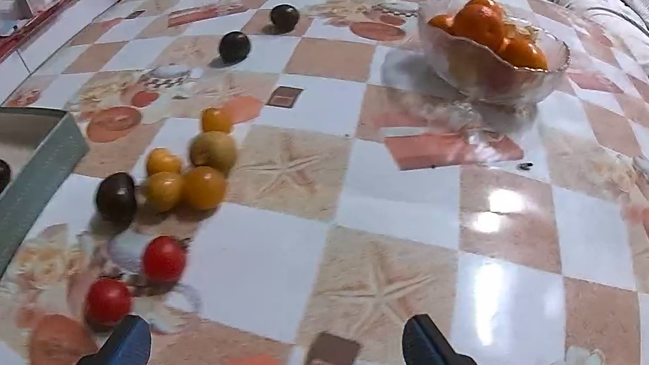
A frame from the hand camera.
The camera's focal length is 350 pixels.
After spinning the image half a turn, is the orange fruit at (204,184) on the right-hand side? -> yes
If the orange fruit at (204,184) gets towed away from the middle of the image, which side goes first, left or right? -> left
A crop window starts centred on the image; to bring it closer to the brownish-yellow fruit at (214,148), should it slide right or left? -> left
